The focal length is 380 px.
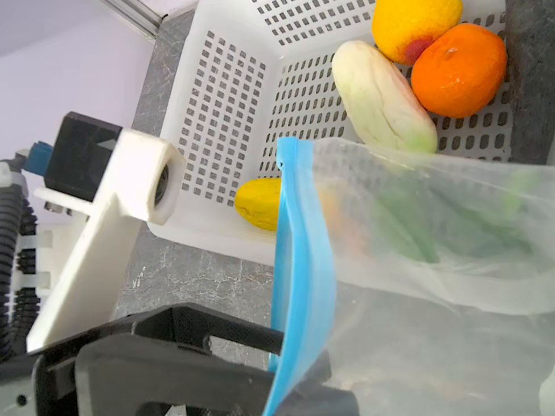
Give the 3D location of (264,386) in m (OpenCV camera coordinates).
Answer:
(-0.004, 0.049, 0.111)

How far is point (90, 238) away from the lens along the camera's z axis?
0.445ft

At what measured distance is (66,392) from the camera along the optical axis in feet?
0.371

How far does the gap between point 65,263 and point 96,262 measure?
0.64 inches

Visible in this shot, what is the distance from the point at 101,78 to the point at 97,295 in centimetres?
65.4

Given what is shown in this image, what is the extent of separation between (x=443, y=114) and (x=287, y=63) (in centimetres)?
21.4

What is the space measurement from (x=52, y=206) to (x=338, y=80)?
0.254 metres

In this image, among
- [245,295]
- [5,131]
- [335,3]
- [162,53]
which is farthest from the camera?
[162,53]

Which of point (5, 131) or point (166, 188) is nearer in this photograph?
point (166, 188)

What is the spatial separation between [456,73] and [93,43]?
0.642 meters

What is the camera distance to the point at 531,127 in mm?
252

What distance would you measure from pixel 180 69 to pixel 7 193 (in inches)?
11.63

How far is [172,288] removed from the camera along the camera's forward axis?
19.06 inches

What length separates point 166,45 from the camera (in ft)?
2.198

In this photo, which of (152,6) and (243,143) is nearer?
(243,143)

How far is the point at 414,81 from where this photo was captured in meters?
0.298

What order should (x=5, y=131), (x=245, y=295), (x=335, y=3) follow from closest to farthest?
(x=335, y=3) → (x=245, y=295) → (x=5, y=131)

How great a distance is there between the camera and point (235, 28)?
1.398 ft

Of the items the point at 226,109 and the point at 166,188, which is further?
the point at 226,109

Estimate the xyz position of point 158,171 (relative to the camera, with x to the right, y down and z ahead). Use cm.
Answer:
(-4.6, -1.3, 14.5)

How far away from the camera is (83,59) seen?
2.193 ft

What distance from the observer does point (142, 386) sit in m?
0.102

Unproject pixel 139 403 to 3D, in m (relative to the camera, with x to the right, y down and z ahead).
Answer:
(-0.038, 0.050, 0.101)
